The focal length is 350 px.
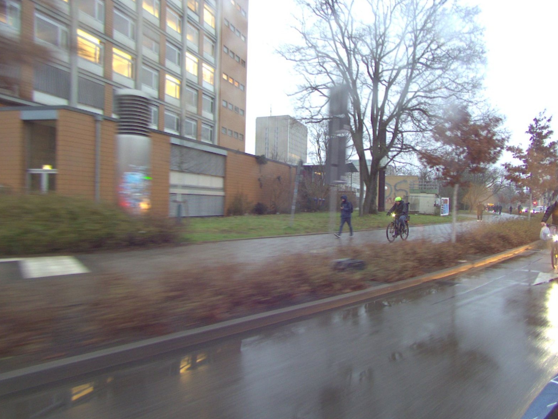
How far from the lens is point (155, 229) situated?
992 cm

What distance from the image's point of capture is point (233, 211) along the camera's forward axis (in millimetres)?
26241

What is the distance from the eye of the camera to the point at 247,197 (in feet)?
94.1

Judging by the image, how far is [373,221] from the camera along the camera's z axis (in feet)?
69.2

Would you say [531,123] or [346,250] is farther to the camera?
[531,123]

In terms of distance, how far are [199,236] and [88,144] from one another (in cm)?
839

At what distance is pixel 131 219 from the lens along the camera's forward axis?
9683mm

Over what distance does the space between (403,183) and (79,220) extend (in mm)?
56059

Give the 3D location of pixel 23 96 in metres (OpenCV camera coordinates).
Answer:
(-2.98, -1.26, 4.10)

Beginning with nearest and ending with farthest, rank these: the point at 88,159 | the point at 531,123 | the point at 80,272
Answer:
the point at 80,272 → the point at 88,159 → the point at 531,123

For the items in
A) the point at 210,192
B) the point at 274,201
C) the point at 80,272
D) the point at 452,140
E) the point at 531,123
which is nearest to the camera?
the point at 80,272

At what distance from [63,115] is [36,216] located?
8563mm

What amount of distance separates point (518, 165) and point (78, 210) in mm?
21069

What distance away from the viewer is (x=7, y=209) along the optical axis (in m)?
8.42

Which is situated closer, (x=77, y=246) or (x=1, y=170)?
(x=77, y=246)

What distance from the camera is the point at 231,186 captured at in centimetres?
2655

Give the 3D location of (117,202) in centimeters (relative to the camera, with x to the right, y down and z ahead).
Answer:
(-454, -18, 988)

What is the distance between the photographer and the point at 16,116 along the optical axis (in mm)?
15903

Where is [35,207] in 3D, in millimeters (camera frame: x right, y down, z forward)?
(-5924, -35, 8568)

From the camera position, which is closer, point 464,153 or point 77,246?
point 77,246

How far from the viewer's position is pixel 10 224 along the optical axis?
8012 mm

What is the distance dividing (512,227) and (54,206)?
1551 centimetres

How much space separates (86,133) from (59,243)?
9349mm
